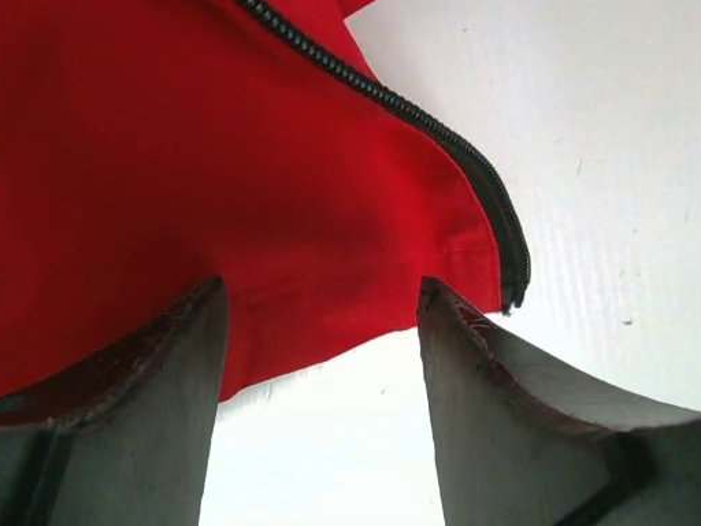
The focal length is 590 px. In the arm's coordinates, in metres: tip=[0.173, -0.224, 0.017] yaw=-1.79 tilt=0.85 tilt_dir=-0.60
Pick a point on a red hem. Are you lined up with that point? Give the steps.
Red hem: pixel (321, 315)
Spot straight below the gripper: (309, 285)
Gap right in the image ≈ 0.003 m
Gap up in the image ≈ -0.010 m
Image right, in the arm's axes = (cos(yaw), sin(yaw)) = (cos(-1.79), sin(-1.79)) = (-0.217, -0.976)
Image up, in the arm's axes = (-sin(yaw), cos(yaw)) = (0.976, -0.217)
Move = gap right * image right + gap up * image up = 0.003 * (-0.217, -0.976) + (-0.010) * (0.976, -0.217) = (-0.010, -0.001) m
Target = tip + move = (0.173, -0.224) + (-0.010, -0.001) = (0.163, -0.225) m
Length of the move = sqrt((-0.010)^2 + (-0.001)^2) = 0.010 m
Lined up (within 0.02 m)? 0.010 < 0.02, so yes
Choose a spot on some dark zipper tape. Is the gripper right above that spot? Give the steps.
Dark zipper tape: pixel (345, 77)
Spot straight below the gripper: (309, 285)
Gap right in the image ≈ 0.006 m
Gap up in the image ≈ 0.053 m
Image right, in the arm's axes = (cos(yaw), sin(yaw)) = (cos(-1.79), sin(-1.79)) = (-0.217, -0.976)
Image up, in the arm's axes = (-sin(yaw), cos(yaw)) = (0.976, -0.217)
Move = gap right * image right + gap up * image up = 0.006 * (-0.217, -0.976) + 0.053 * (0.976, -0.217) = (0.050, -0.017) m
Target = tip + move = (0.173, -0.224) + (0.050, -0.017) = (0.223, -0.241) m
Length of the move = sqrt(0.050^2 + (-0.017)^2) = 0.053 m
Lined up (within 0.02 m)? 0.053 >= 0.02, so no
